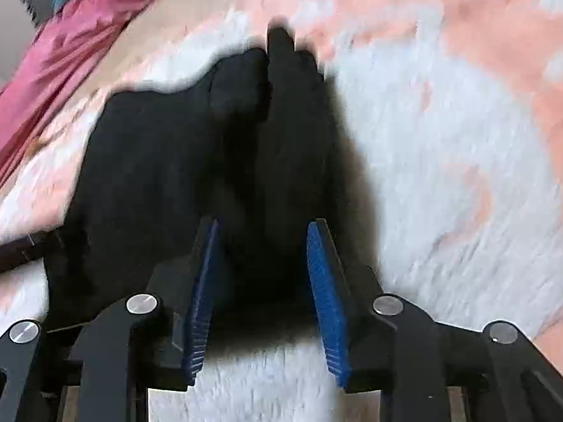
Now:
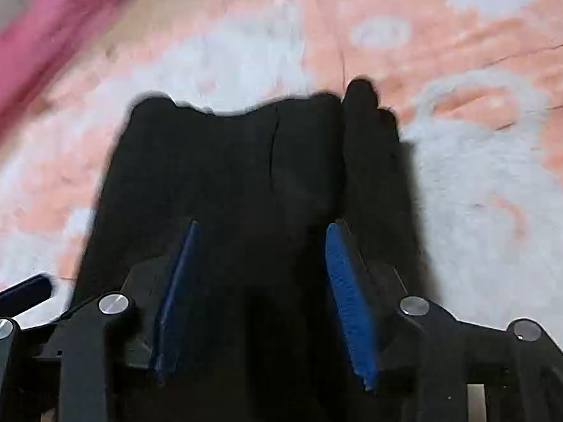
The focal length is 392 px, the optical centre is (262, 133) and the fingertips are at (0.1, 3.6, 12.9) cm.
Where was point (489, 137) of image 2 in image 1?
[395, 47]
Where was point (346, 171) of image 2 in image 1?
[272, 95]
